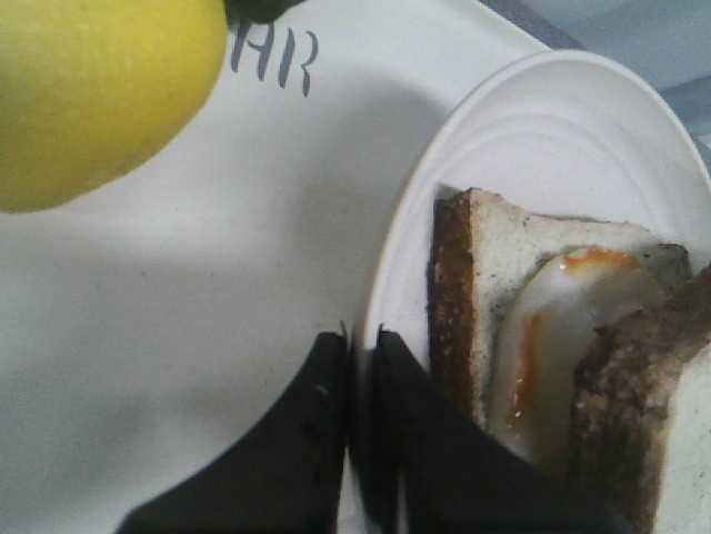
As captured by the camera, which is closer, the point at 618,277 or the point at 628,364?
the point at 628,364

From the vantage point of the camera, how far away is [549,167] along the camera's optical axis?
0.191 meters

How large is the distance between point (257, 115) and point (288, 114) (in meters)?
0.016

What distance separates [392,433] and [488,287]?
7.1cm

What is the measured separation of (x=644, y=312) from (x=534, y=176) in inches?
2.22

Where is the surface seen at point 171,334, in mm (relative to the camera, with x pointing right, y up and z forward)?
(-59, -29, 174)

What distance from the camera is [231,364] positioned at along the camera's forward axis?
19.0 cm

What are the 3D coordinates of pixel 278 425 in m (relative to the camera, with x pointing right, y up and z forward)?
(-0.012, -0.027, 0.082)

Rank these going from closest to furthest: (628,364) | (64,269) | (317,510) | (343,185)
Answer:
(317,510), (628,364), (64,269), (343,185)

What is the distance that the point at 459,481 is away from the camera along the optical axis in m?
0.065

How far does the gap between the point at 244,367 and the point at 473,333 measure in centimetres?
8.8

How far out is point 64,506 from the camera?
147 mm

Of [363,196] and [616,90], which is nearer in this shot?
[616,90]

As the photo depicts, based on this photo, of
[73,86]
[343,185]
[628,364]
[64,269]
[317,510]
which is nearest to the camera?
[317,510]

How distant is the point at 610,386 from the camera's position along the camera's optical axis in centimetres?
13.5

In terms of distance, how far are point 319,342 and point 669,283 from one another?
14.1 centimetres

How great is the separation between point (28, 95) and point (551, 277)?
5.43 inches

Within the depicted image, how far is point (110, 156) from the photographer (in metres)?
0.125

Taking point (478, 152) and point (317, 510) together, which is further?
point (478, 152)

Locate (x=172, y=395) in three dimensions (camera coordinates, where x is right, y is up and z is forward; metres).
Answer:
(-0.058, -0.048, 0.172)

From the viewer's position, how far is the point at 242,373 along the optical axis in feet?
0.633

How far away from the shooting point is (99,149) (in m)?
0.122

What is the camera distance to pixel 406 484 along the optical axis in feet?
0.246
